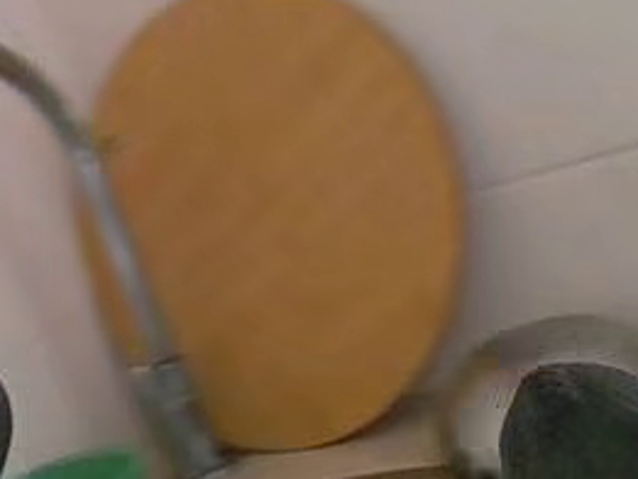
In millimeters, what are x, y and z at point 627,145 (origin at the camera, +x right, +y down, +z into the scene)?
(150, -46, 517)

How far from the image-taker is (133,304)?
60.9 cm

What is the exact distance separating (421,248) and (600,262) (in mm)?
92

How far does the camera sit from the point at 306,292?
23.61 inches

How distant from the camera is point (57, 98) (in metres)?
0.579

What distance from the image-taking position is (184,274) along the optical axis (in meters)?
0.644

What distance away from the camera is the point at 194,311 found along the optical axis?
0.643 meters

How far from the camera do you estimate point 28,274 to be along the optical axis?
2.157ft

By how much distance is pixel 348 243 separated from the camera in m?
0.583

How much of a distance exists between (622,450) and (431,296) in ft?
1.558

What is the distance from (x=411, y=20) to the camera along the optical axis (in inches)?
22.17

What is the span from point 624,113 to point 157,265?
302 mm

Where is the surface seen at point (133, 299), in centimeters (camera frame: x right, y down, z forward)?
(-11.6, 3.7, 60.9)

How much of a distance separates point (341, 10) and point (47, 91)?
0.175 meters

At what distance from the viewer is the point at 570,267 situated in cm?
54.9

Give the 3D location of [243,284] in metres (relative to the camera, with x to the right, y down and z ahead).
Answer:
(-0.048, 0.029, 0.623)

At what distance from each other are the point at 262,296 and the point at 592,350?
213mm
